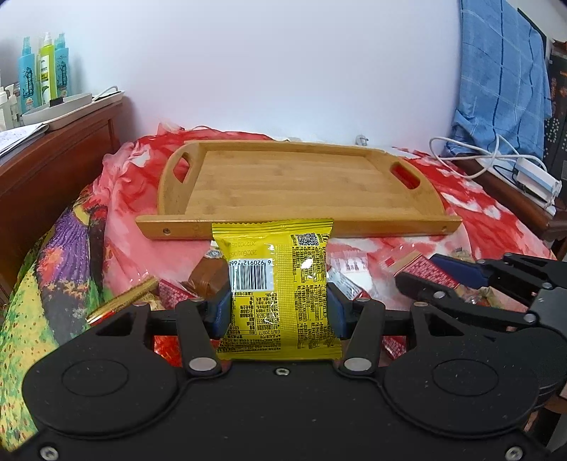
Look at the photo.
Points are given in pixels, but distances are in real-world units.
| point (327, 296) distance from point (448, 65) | 83 centimeters |
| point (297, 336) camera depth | 13 centimeters |
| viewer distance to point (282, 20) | 50 centimeters |
